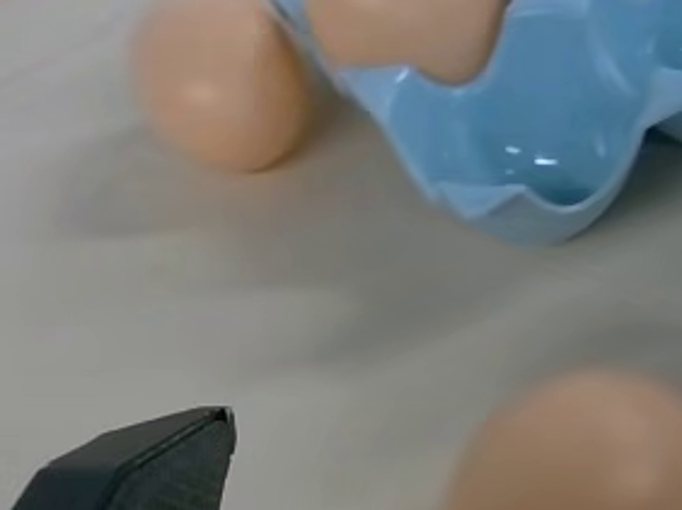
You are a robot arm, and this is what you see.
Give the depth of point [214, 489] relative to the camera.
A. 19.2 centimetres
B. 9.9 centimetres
B

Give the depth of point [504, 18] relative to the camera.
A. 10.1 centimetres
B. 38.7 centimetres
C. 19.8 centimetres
C

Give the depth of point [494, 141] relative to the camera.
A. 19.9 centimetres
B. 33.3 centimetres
A

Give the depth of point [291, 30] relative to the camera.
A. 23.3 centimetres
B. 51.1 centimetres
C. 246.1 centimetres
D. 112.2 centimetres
A

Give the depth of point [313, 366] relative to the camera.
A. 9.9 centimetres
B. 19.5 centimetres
B

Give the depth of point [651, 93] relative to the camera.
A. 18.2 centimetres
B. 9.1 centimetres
A

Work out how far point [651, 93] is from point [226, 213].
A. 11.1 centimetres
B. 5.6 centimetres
A

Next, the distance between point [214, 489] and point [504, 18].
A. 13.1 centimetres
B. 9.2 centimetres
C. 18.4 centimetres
A

